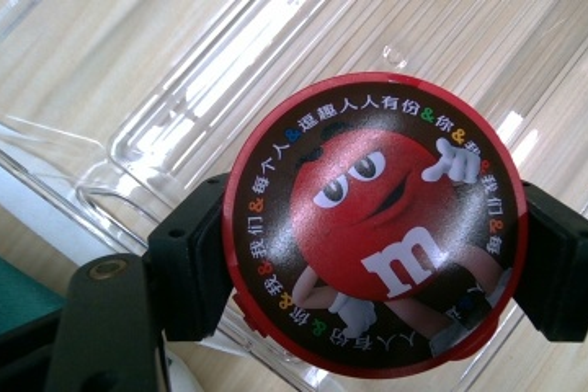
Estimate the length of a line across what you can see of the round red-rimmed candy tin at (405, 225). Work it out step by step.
Actual size ≈ 6.5 cm
Opposite edges: (224, 225), (525, 225)
Apparent size = 525 - 224 = 301 px
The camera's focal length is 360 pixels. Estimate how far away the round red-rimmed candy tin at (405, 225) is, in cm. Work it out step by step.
Depth = focal length × actual size / apparent size = 360 × 6.5 / 301 = 7.8 cm
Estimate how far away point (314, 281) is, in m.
0.07
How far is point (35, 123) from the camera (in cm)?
16.3
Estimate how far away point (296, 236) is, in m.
0.07
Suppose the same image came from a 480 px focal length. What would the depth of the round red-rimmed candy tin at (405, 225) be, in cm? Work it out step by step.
Depth = focal length × actual size / apparent size = 480 × 6.5 / 301 = 10.4 cm
